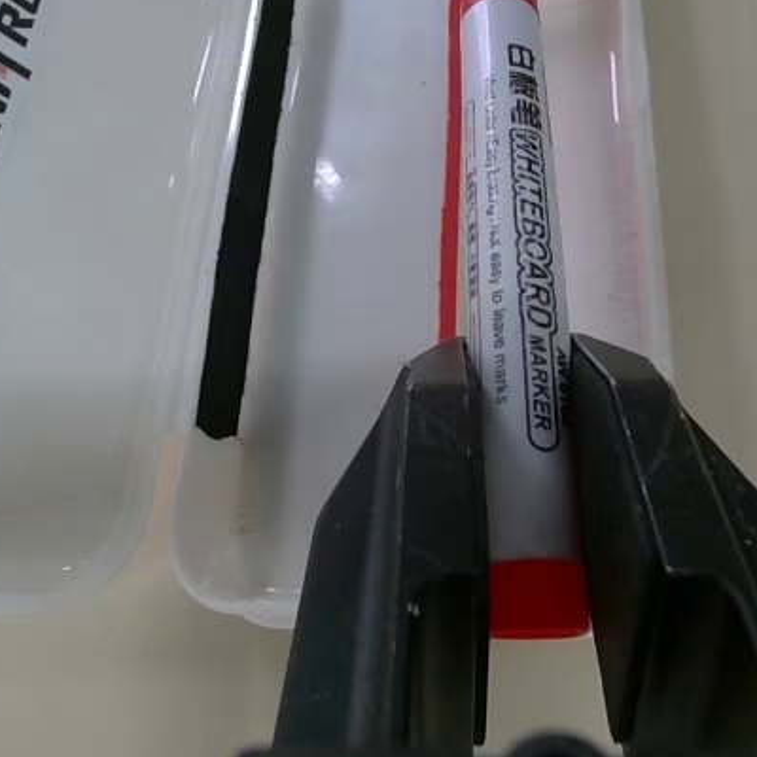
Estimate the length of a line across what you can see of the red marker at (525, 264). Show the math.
Actual size ≈ 1.3 cm
Opposite edges: (465, 269), (563, 261)
Size in pixels = √((563 − 465)² + (269 − 261)²) = 98 px
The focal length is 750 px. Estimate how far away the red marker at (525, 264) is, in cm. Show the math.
Depth = focal length × actual size / size in pixels = 750 × 1.3 / 98 = 9.9 cm
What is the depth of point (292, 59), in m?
0.187
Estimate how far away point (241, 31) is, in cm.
18.9
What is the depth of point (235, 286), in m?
0.160
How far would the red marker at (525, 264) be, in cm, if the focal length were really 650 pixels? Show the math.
Depth = focal length × actual size / size in pixels = 650 × 1.3 / 98 = 8.6 cm
